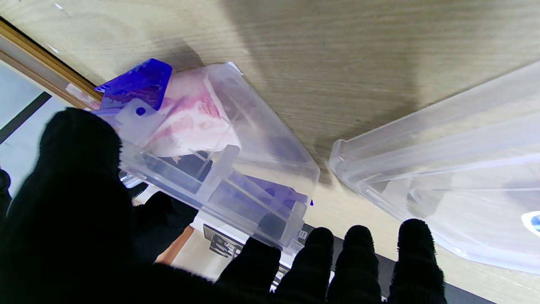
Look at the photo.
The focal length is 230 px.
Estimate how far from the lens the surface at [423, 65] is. roughly 0.076 m
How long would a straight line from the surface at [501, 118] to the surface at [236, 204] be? roughly 0.108 m
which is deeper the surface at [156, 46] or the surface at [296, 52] the surface at [156, 46]
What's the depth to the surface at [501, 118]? roughly 0.077 m
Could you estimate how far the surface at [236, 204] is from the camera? roughly 0.111 m
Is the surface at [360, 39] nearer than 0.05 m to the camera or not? nope
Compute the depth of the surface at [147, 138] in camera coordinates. roughly 0.100 m
